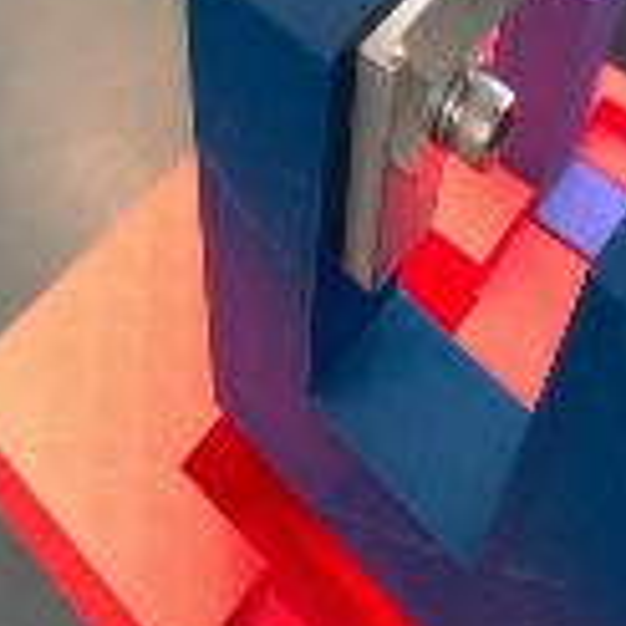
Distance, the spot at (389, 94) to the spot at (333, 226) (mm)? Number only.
27
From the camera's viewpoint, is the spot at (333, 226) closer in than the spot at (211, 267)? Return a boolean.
true
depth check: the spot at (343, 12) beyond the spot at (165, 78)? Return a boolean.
false
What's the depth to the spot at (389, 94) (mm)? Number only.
115
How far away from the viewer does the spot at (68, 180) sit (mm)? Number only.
333
